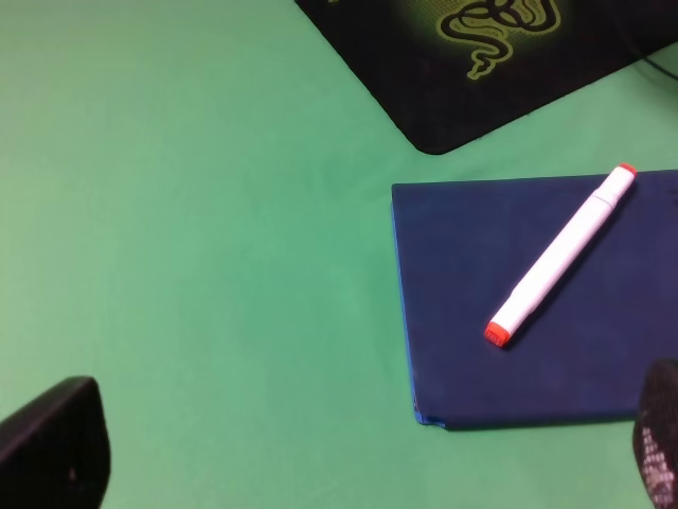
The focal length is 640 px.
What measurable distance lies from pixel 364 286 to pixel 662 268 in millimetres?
180

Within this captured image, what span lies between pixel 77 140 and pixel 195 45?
0.12 meters

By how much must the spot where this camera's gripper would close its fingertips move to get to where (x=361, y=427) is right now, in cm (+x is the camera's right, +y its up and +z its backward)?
(0.6, -6.4, -23.2)

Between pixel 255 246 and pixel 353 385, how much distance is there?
0.11m

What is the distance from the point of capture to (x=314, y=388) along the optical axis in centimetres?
36.8

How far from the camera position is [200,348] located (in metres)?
0.38

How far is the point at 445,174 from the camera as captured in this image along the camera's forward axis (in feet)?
1.47

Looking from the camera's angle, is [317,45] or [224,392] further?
[317,45]

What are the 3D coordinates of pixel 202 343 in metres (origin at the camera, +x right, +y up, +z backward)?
(-0.085, -0.050, -0.384)

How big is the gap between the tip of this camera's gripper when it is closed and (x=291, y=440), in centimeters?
24.2

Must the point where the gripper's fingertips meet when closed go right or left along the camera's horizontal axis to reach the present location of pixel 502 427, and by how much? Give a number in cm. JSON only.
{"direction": "right", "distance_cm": 8.3}

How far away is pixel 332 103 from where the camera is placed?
0.48m

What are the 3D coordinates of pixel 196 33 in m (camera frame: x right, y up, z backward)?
(-0.120, 0.183, -0.526)

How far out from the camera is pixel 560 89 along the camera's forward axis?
0.49m

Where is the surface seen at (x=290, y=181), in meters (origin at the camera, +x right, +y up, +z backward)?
(-0.038, 0.053, -0.447)

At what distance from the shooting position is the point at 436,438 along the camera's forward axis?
1.156 feet

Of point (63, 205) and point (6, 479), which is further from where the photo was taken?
point (63, 205)

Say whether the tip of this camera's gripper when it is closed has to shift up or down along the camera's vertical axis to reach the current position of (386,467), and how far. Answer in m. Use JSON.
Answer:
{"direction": "down", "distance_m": 0.081}

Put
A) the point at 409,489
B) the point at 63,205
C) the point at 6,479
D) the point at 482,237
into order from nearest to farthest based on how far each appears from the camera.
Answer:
the point at 6,479 < the point at 409,489 < the point at 482,237 < the point at 63,205

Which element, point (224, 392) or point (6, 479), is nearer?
point (6, 479)

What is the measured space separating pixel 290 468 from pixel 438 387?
0.09m

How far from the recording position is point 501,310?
370 millimetres

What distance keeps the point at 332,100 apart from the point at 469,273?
181 millimetres

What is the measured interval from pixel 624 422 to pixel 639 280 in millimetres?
87

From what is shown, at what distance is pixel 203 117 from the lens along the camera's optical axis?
479mm

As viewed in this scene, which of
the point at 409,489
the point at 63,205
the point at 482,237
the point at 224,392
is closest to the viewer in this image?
the point at 409,489

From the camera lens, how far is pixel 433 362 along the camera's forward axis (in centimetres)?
36.3
